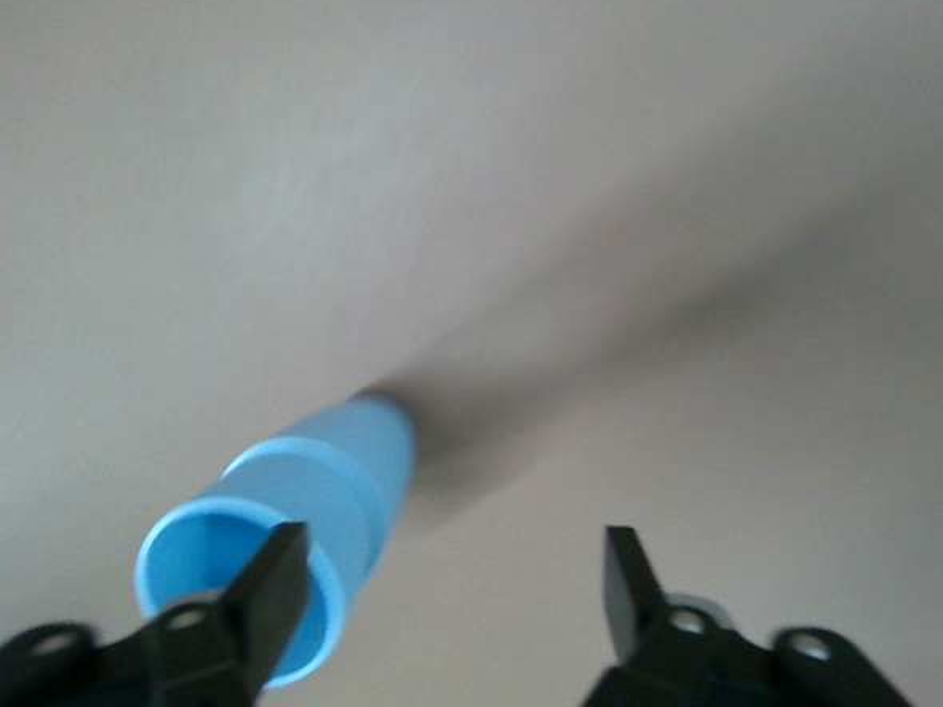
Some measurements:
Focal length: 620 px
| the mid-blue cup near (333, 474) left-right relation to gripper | left |
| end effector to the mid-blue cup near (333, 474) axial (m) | 0.094 |
